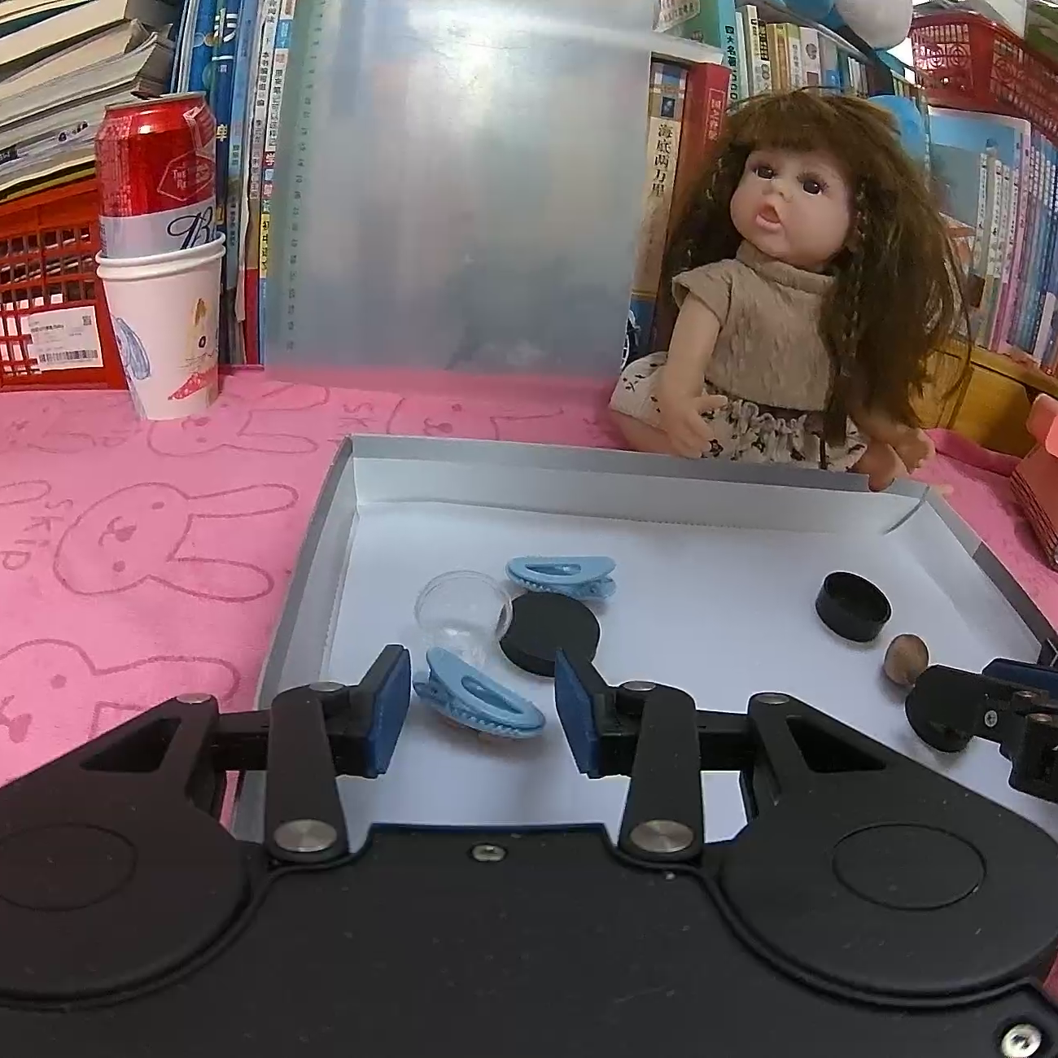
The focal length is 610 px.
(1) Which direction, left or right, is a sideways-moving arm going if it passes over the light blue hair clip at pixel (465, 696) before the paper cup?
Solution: left
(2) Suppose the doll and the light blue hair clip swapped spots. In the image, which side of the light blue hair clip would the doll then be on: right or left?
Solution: left
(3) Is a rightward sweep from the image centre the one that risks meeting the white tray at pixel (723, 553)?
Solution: yes
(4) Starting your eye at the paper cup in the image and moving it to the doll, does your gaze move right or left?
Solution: right
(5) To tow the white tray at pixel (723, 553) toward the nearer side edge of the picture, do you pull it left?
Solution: no
